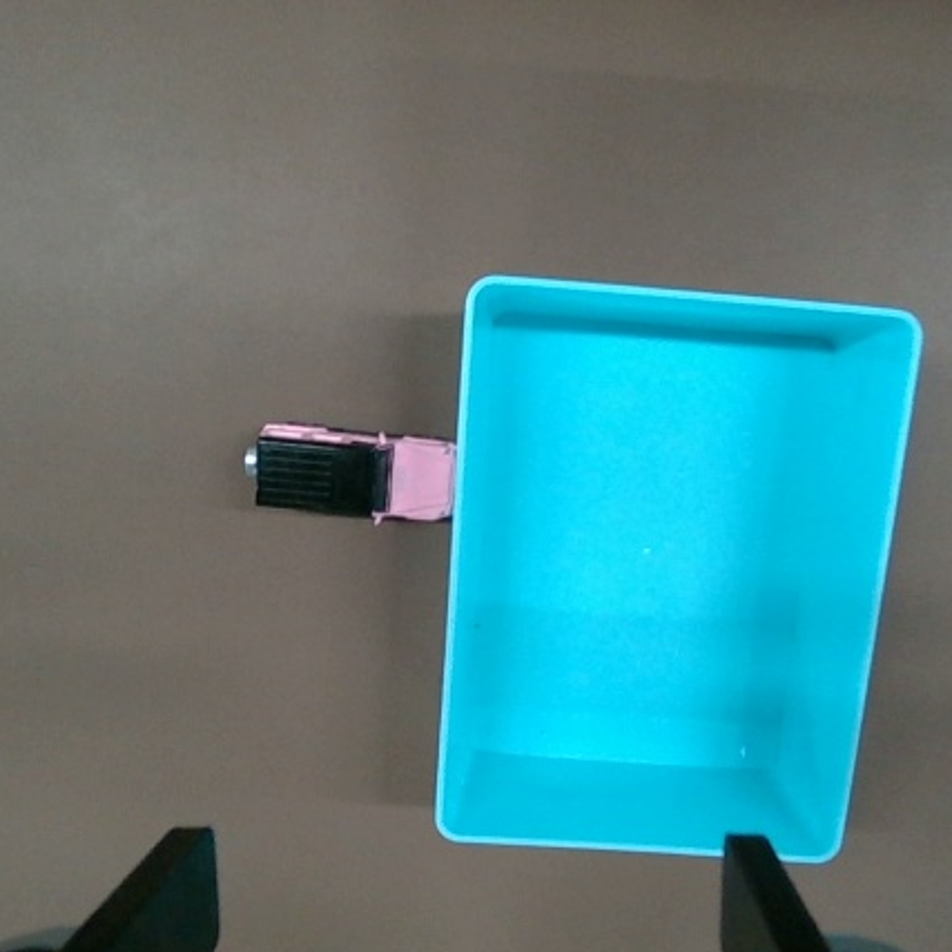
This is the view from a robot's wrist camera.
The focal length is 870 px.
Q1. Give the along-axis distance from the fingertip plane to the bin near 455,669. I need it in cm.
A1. ~33.1 centimetres.

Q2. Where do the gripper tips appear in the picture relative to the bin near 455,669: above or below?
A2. Below.

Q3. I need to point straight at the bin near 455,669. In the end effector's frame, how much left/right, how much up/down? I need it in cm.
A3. Left 3.1 centimetres and down 5.5 centimetres.

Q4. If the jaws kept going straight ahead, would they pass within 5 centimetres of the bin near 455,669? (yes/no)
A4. No.

